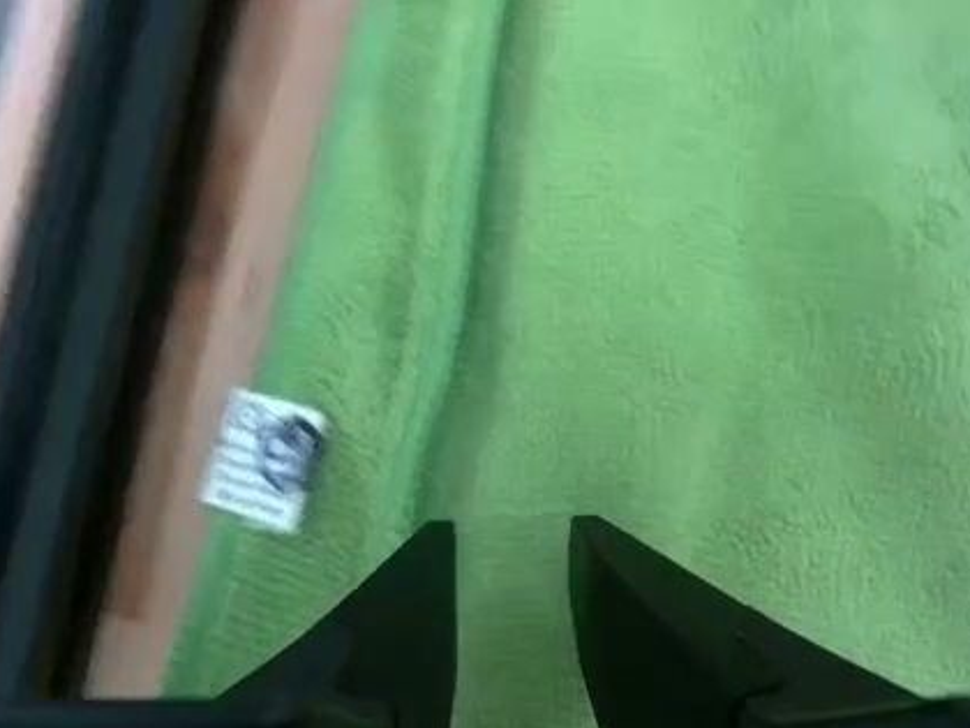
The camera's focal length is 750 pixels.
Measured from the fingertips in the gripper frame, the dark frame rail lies three inches to the left, one inch up and one inch forward.
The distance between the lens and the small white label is five inches.
